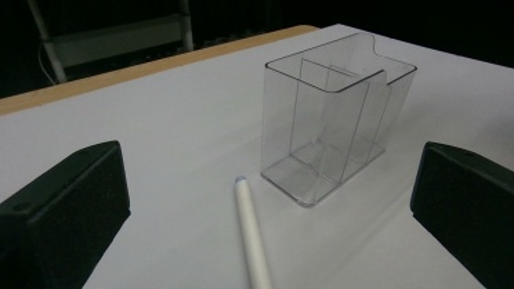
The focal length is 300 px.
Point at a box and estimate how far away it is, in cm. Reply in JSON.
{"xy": [333, 116], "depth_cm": 19.4}
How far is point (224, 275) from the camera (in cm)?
19.7
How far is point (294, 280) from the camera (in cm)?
19.5
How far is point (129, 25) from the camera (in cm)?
164.7
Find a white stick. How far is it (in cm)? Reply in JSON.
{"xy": [254, 255], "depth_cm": 19.7}
